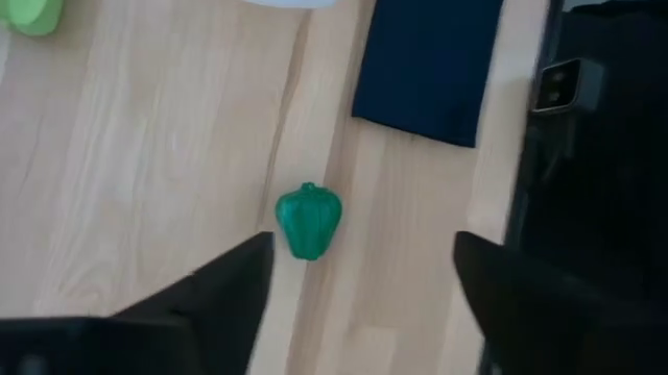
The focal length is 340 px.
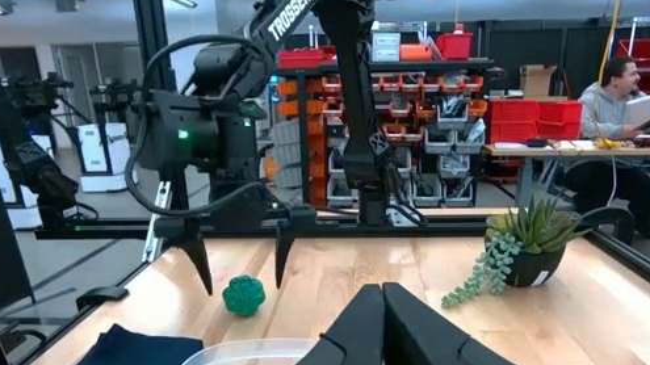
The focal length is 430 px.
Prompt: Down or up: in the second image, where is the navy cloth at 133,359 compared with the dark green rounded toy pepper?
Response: Down

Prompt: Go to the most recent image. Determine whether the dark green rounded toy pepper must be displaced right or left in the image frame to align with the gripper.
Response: Right

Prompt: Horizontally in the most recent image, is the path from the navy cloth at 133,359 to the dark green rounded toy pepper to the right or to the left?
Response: Right

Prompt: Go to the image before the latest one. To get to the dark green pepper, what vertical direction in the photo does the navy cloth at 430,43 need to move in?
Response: Down

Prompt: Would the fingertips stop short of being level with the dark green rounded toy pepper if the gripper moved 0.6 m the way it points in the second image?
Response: No

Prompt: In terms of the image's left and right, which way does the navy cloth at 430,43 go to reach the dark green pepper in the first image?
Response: Left

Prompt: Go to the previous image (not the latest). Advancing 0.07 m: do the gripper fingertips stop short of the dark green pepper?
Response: Yes

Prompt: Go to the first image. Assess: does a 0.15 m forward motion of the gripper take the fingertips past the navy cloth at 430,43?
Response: No

